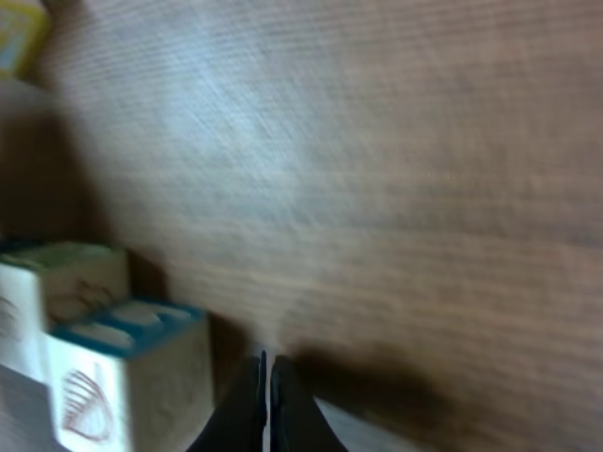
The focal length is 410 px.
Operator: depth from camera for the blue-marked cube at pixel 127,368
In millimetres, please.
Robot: 81 millimetres, roughly.
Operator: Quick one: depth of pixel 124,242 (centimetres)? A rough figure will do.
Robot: Its depth is about 12 centimetres.
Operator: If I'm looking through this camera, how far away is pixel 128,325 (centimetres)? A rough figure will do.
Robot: The camera is 10 centimetres from pixel 128,325.
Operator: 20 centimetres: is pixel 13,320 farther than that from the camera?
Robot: no
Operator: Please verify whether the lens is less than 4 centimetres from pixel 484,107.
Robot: no
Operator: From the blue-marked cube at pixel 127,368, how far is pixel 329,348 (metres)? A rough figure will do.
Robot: 0.04 metres
